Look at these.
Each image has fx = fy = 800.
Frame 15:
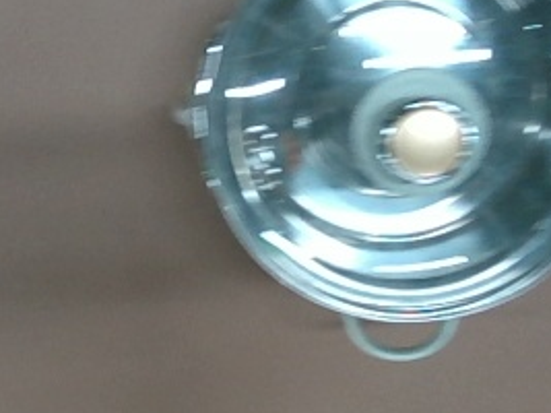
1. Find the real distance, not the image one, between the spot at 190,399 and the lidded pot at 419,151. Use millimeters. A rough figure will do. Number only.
334
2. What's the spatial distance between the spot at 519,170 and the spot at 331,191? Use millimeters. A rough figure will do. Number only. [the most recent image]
120
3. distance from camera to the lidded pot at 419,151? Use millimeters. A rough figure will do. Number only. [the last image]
400
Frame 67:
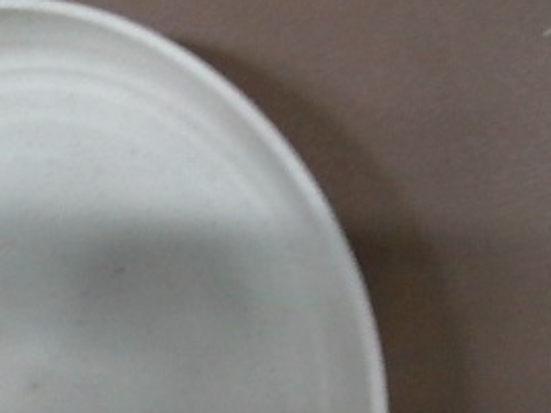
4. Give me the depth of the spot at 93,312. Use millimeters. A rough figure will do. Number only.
204
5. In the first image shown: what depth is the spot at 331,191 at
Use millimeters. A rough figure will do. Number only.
527
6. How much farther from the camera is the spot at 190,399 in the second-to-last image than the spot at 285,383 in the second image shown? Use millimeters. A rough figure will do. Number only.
457
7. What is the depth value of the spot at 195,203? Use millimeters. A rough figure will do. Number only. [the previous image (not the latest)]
601
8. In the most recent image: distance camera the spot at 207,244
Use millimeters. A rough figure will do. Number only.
192
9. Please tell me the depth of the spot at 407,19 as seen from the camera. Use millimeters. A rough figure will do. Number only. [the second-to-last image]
522
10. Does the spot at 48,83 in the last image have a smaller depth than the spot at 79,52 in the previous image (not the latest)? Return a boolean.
true
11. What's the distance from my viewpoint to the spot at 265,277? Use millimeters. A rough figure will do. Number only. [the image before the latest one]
613
